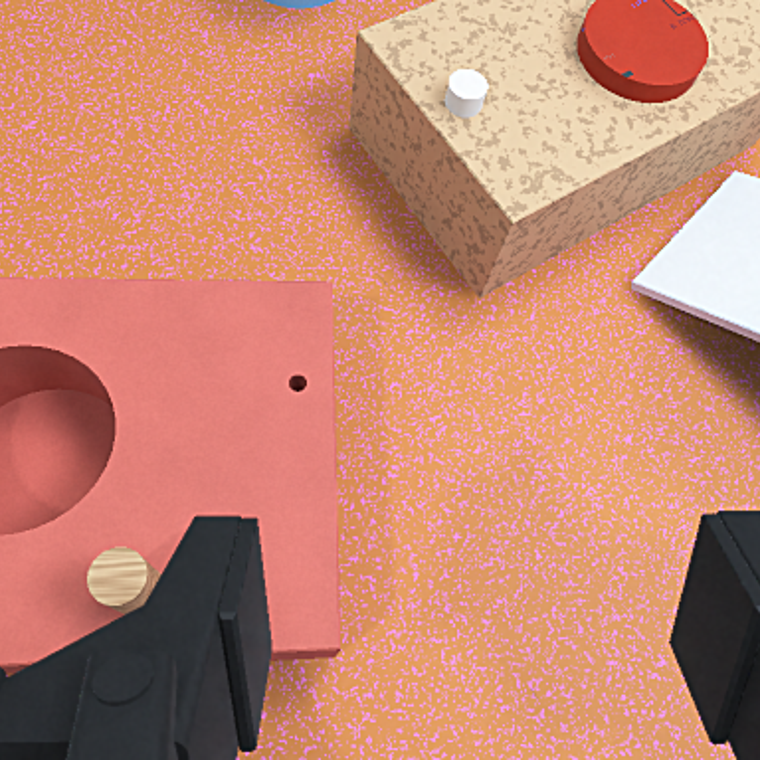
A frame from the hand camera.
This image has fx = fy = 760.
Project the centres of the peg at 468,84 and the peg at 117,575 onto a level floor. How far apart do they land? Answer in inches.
6.5
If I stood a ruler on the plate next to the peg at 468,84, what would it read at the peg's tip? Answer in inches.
0.3
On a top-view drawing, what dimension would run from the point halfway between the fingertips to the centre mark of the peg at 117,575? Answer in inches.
2.3
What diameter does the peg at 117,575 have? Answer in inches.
0.5
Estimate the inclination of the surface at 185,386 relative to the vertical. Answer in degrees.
90
